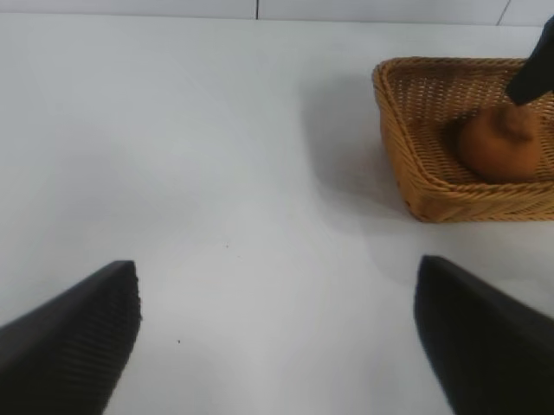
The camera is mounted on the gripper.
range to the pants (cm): not found
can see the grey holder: no
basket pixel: (415,173)
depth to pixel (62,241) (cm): 37.8
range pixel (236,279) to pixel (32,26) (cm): 46.8
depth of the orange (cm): 44.9
